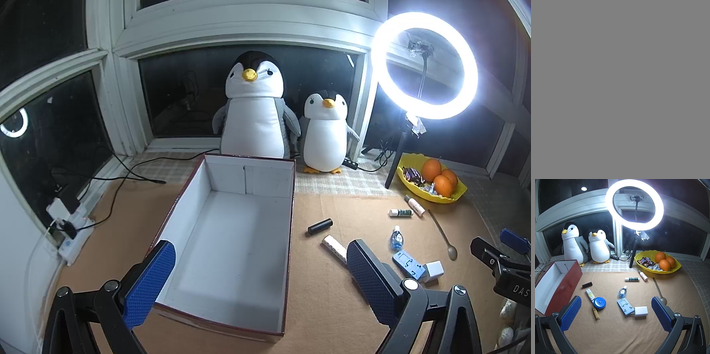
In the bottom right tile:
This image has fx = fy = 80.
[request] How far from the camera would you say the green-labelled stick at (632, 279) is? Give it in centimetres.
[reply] 39.8
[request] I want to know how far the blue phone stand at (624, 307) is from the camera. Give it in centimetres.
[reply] 28.8
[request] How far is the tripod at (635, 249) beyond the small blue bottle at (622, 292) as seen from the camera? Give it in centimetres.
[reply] 12.0
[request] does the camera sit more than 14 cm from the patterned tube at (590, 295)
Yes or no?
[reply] yes
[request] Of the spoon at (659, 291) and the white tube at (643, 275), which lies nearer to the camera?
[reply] spoon
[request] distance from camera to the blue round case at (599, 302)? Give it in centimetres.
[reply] 29.3
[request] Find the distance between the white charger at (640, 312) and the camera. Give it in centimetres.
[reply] 25.7
